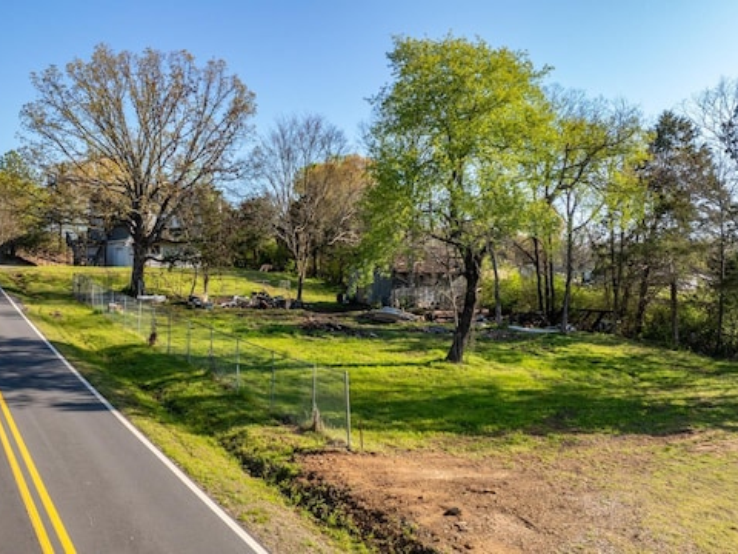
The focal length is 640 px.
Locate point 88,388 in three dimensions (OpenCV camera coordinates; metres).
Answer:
(-8.84, 3.52, 19.56)

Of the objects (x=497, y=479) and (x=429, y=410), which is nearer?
(x=497, y=479)

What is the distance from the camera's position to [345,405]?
1598 cm

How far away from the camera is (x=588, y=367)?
3139 cm

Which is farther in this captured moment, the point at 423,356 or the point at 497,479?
the point at 423,356

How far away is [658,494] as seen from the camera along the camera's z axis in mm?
13350

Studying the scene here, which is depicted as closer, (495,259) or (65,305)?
(65,305)

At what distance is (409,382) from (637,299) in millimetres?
30224

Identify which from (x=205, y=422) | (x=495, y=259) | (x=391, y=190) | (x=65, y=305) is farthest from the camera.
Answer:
(x=495, y=259)

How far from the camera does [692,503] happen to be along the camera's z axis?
12.8 m

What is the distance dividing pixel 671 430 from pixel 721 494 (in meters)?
6.98

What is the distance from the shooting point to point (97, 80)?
39.7 m

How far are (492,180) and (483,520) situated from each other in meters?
17.0

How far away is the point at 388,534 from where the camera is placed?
10608 mm

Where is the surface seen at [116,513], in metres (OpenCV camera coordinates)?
(-4.31, 4.02, 10.61)

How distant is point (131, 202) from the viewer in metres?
42.2

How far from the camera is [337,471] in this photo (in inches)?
524

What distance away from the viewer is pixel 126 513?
34.9 ft

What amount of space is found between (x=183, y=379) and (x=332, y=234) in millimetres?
39714

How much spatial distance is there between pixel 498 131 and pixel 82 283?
29.7m

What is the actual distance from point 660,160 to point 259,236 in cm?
3562

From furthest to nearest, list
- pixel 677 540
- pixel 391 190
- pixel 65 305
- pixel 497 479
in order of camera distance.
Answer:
1. pixel 65 305
2. pixel 391 190
3. pixel 497 479
4. pixel 677 540

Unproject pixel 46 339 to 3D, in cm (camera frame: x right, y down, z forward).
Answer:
(-1414, 274, 2711)
